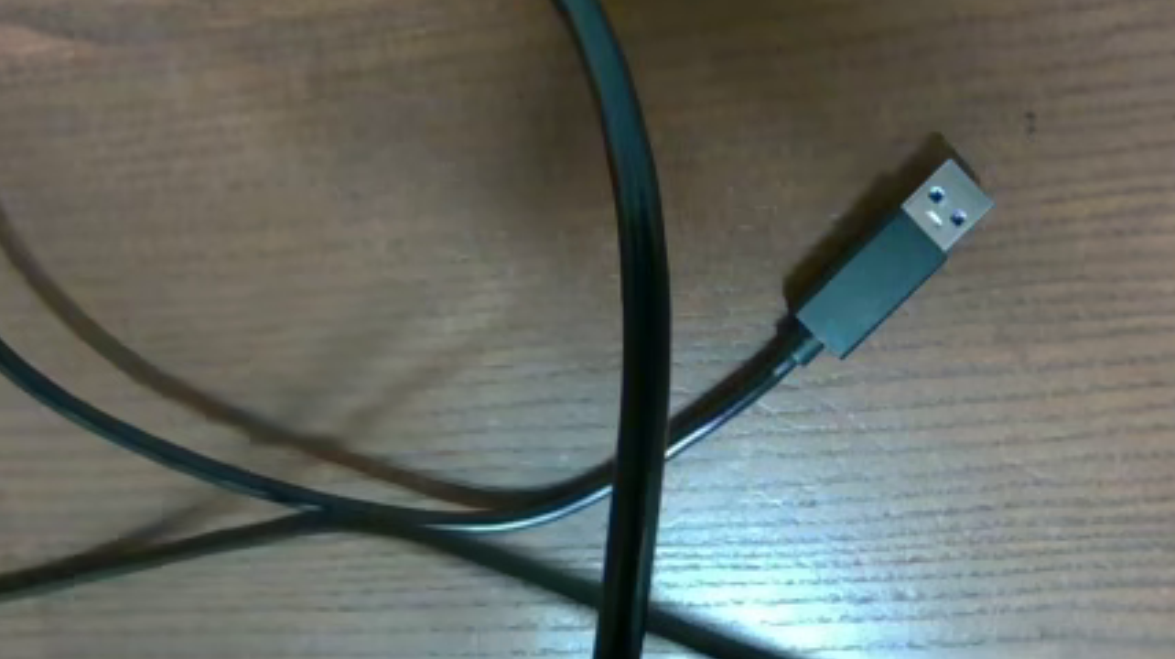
Can you tell how far the black USB plug is from the camera, in cm? Round it. Just the number.
17

The black USB plug: how long, in cm? Round it. Just the number.
4

